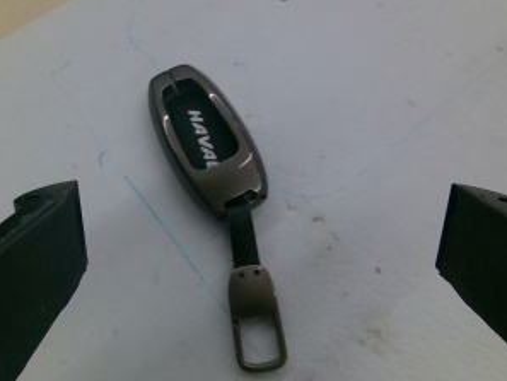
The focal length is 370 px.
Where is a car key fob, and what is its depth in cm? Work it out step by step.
Location: (203, 137)
Edges: (180, 65), (285, 360)
Apparent size = sqrt((285 - 180)^2 + (360 - 65)^2) = 313 px
Actual size: about 15.2 cm
Distance = focal length * actual size / apparent size = 370 * 15.2 / 313 = 18.0 cm
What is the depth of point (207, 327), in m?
0.17
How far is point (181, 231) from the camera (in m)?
0.18
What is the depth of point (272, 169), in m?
0.19
